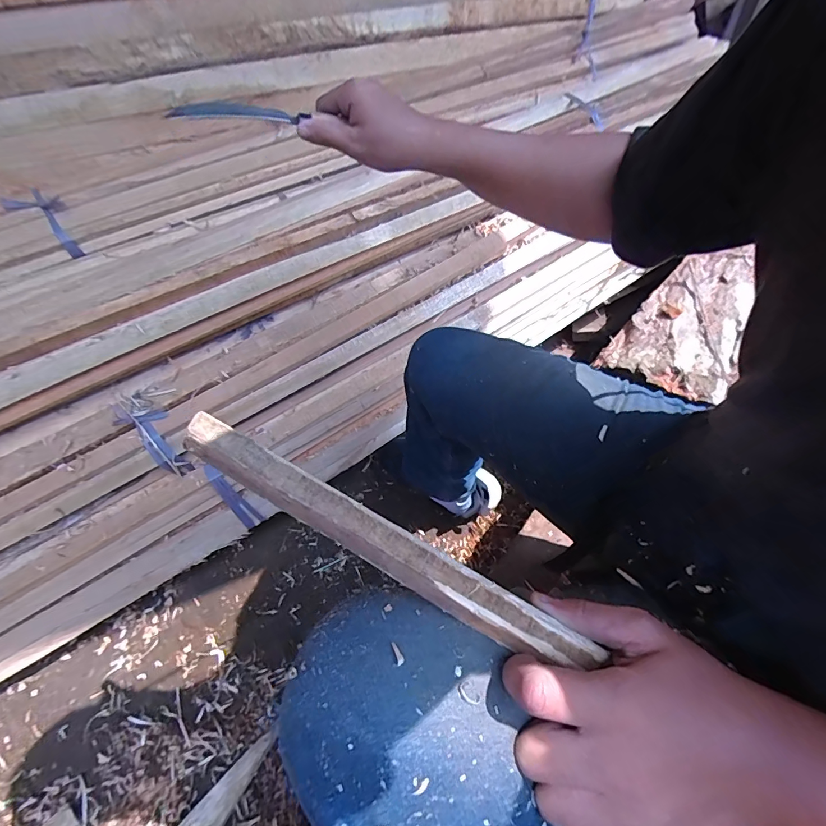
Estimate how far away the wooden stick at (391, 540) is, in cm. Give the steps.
Edge pixels: (187, 427), (589, 670)
Physical size ≈ 25.5 cm
Size in the image = √((589 - 187)² + (670 - 427)²) = 470 px
Focal length ≈ 410 px
Distance = focal length · physical size / size in the image = 410 · 25.5 / 470 = 22.2 cm
